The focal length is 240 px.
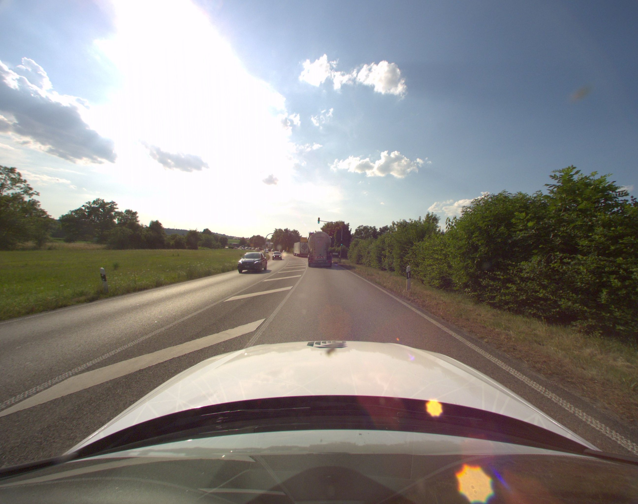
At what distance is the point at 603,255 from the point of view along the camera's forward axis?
4.76m

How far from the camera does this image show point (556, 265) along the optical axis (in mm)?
5377

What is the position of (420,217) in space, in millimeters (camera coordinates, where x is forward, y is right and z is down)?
(24399, 9867, -3355)

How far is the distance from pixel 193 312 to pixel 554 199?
31.4 ft

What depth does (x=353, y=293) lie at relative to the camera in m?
8.87

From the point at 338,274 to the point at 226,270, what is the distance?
32.7 feet

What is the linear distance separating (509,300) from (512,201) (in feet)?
11.3

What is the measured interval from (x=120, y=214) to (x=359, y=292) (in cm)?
8816

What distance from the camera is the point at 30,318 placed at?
5.56 m

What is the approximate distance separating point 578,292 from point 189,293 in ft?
36.2

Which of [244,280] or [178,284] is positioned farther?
[244,280]

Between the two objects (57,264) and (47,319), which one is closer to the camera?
(47,319)

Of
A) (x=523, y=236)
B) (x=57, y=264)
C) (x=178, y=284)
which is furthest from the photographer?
(x=57, y=264)

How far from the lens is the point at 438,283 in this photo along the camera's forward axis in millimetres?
10255

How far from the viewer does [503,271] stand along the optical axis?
261 inches

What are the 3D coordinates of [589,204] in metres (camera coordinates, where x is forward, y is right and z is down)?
(5.17, 5.77, -0.99)

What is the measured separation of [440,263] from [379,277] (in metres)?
4.11

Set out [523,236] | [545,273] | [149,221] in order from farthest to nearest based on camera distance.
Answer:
[149,221] > [523,236] > [545,273]

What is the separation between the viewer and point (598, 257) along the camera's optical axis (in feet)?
14.8

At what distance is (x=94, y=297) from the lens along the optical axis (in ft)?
25.6

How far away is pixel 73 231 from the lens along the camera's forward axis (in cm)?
7016

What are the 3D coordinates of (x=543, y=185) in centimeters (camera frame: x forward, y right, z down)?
(549, 506, -148)

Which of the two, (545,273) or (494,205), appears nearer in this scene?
(545,273)
